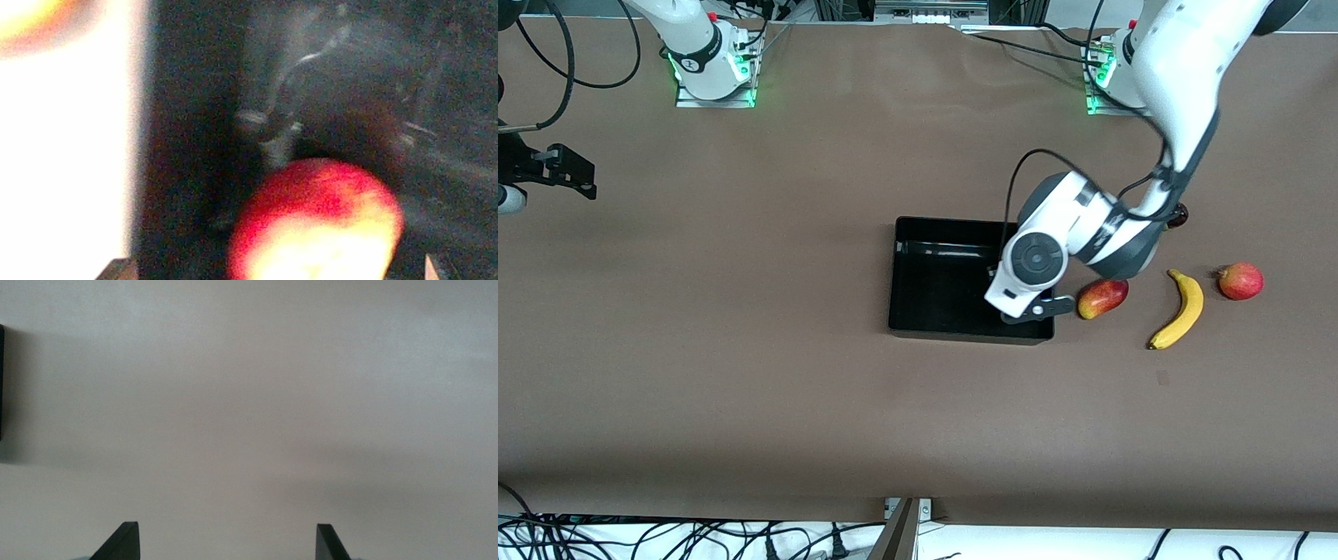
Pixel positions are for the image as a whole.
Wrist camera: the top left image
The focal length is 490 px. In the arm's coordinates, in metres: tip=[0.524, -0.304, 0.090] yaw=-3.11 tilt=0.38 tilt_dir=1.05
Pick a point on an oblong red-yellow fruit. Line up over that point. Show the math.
Oblong red-yellow fruit: pixel (33, 1)
Spot straight below the gripper: (332, 132)
Gap right in the picture ≈ -0.118 m
Gap up in the picture ≈ 0.075 m
Picture right, in the arm's axes = (cos(yaw), sin(yaw)) = (cos(-3.11), sin(-3.11)) = (-1.000, -0.032)
Picture up, in the arm's axes = (-sin(yaw), cos(yaw)) = (0.032, -1.000)
Move = gap right * picture right + gap up * picture up = -0.118 * (-1.000, -0.032) + 0.075 * (0.032, -1.000) = (0.120, -0.071) m
Goal = tip + move = (0.524, -0.304) + (0.120, -0.071) = (0.644, -0.375) m
Distance to move = sqrt(0.120^2 + (-0.071)^2) = 0.139 m
Lined up to begin with (within 0.02 m)? 0.139 >= 0.02, so no
